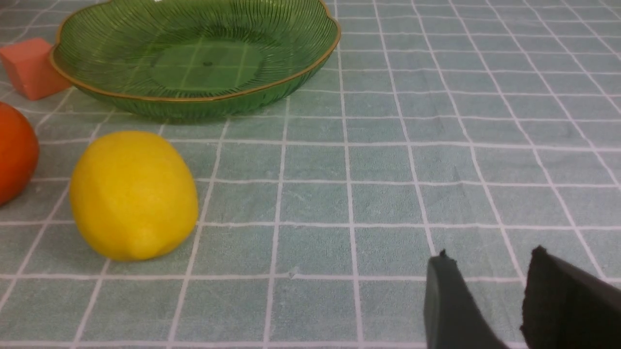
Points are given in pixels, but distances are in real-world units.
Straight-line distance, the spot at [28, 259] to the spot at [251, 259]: 13.1 centimetres.
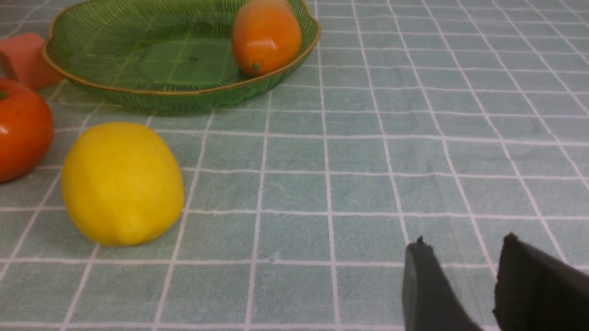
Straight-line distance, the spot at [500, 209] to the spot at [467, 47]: 25.0 centimetres.
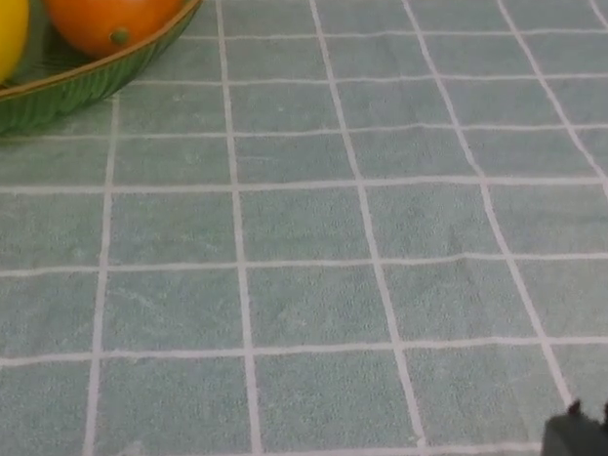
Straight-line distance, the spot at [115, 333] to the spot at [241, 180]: 9.2 centimetres.
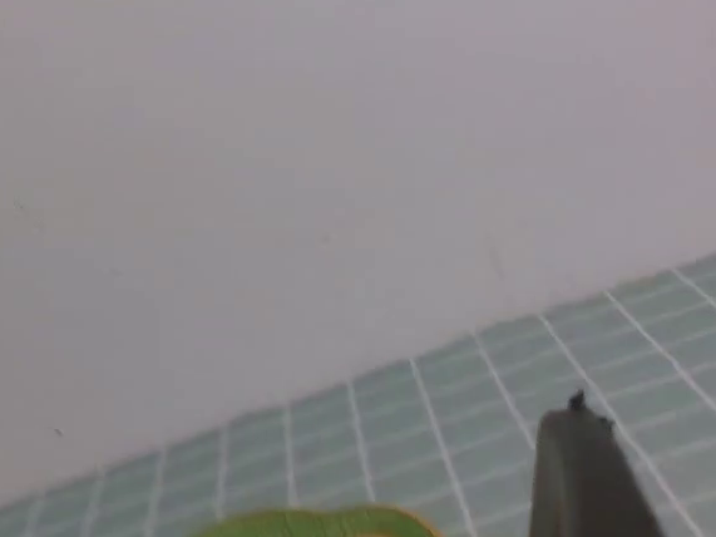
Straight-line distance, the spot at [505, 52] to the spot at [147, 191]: 25.1 centimetres.
